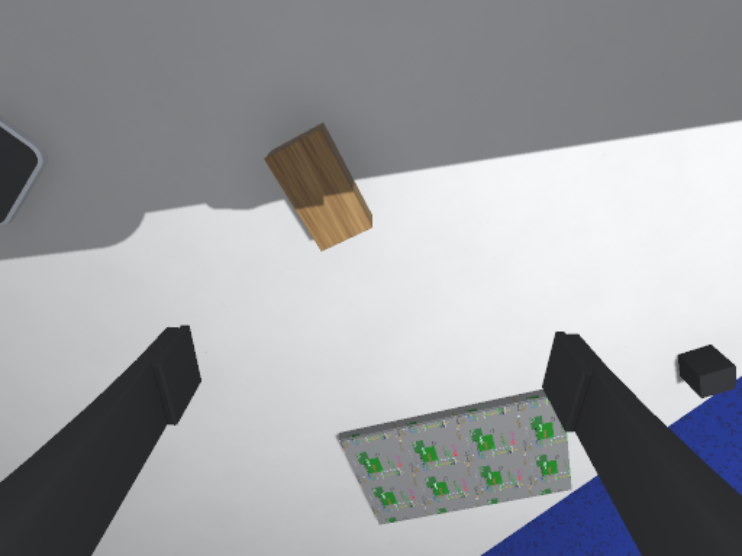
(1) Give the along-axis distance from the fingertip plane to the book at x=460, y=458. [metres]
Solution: Approximately 0.203 metres.
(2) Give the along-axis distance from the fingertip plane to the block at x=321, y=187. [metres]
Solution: Approximately 0.173 metres.
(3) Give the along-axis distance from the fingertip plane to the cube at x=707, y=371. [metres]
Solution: Approximately 0.188 metres.
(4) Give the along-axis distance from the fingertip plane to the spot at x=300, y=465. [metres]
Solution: Approximately 0.210 metres.
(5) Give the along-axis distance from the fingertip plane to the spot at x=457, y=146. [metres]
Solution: Approximately 0.199 metres.
